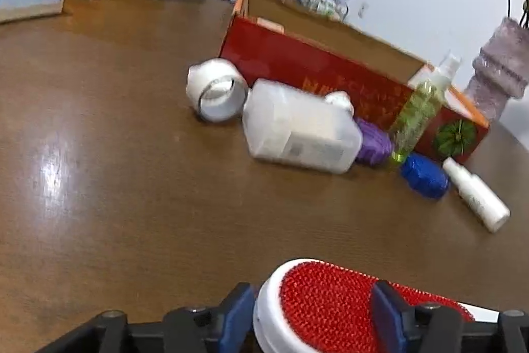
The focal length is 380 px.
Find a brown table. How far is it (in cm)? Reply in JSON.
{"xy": [61, 162], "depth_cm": 19.5}
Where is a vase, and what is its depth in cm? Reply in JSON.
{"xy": [506, 70], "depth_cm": 70.8}
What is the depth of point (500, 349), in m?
0.081
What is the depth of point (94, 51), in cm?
30.8
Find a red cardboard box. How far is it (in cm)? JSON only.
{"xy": [317, 70], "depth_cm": 36.9}
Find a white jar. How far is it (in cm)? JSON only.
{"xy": [302, 131], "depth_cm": 28.0}
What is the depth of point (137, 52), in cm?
34.3
